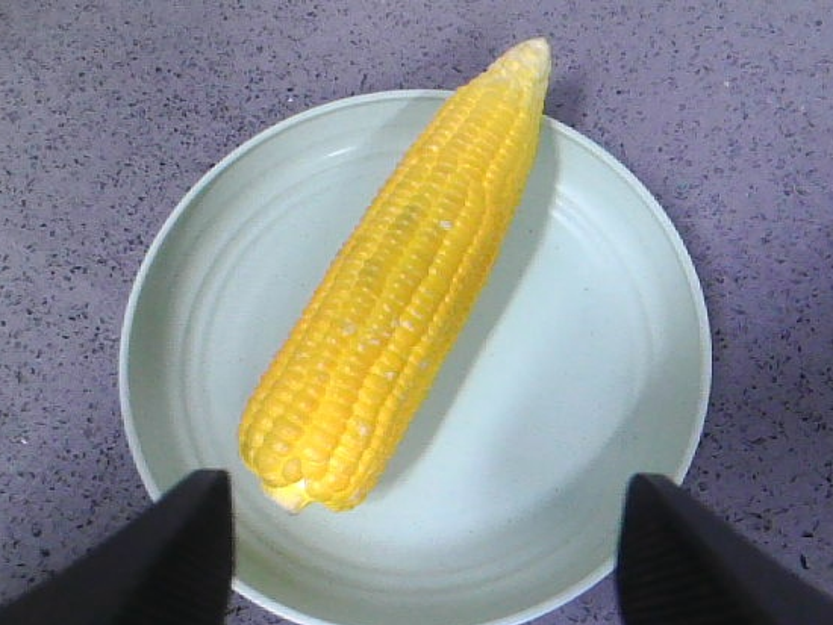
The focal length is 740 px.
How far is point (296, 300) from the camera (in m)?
0.278
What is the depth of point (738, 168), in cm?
30.3
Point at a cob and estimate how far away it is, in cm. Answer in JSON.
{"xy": [330, 409], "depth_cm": 21.5}
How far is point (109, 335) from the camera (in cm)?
28.2
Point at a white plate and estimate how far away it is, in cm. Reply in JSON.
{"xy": [573, 386], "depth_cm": 26.4}
